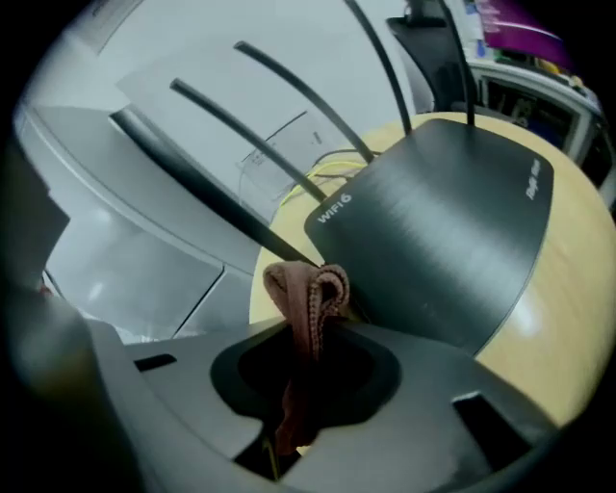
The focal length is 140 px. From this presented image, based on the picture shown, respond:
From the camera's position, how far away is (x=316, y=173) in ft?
0.858

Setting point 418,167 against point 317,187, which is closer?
point 418,167

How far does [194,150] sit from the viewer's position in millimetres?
366

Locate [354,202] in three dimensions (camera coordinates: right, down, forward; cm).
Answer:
(4.3, -3.7, 12.9)

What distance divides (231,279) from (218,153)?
426 millimetres

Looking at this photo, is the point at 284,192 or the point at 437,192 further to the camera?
the point at 284,192

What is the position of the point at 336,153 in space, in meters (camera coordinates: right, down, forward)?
(0.059, -0.188, 0.274)

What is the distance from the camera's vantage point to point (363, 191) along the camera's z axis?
13.0cm

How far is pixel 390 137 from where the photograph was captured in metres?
0.219

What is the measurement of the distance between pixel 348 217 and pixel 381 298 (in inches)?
2.84

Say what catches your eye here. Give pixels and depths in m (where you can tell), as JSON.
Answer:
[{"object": "router", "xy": [444, 231]}, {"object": "bunched cloth", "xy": [308, 288], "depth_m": 0.091}]

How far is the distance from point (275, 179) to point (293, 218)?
1.206 ft

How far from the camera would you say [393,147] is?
13.7cm

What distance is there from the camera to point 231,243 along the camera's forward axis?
508 mm

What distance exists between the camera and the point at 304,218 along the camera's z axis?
229 millimetres

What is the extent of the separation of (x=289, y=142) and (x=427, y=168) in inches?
18.85

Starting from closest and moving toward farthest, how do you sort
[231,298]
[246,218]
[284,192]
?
[246,218]
[231,298]
[284,192]

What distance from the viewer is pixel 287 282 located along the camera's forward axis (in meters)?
0.091
